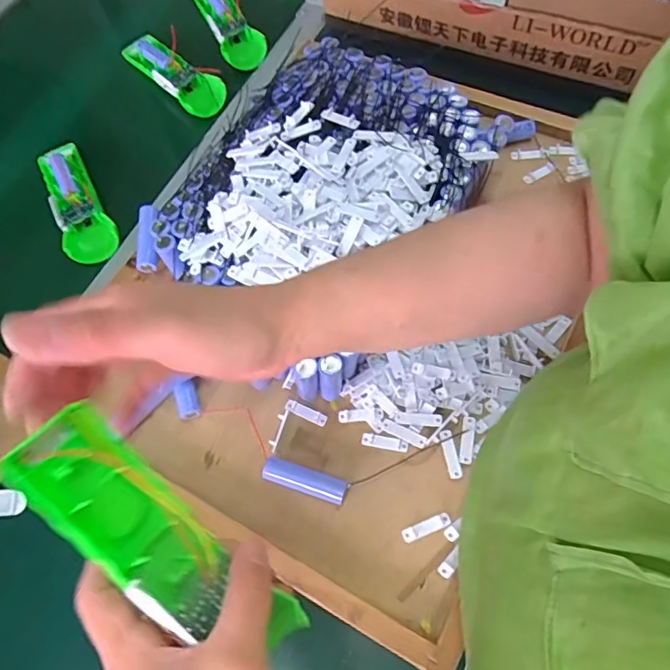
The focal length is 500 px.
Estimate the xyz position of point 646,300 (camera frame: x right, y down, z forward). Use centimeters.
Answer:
(12.9, -1.4, 20.8)

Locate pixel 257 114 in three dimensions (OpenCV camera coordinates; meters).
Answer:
(-0.074, -0.212, 0.487)

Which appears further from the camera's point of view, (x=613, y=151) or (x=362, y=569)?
(x=362, y=569)

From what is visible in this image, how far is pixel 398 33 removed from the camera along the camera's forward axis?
0.58 meters

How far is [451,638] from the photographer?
1.123 ft

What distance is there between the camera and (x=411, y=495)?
39.6cm

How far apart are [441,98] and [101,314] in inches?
15.51

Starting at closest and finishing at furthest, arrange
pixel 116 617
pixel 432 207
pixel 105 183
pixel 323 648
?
1. pixel 116 617
2. pixel 323 648
3. pixel 432 207
4. pixel 105 183

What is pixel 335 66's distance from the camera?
1.654 feet

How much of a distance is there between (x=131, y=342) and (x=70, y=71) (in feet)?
3.30

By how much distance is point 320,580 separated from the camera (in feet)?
1.18

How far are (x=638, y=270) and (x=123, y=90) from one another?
1.05m

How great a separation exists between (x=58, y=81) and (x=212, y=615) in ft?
3.48

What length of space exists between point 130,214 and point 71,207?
63.7cm

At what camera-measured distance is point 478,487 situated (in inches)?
14.19

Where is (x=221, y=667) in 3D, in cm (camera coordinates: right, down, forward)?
(-4.7, 13.8, 20.9)

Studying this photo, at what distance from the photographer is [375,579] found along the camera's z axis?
37.4cm

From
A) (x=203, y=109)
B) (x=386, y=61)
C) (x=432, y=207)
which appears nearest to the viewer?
(x=432, y=207)

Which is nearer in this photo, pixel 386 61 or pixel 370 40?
pixel 386 61

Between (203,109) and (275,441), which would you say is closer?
(275,441)

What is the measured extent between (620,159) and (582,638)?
0.21 meters

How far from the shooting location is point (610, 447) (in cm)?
22.5

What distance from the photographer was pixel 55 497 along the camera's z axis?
222 mm
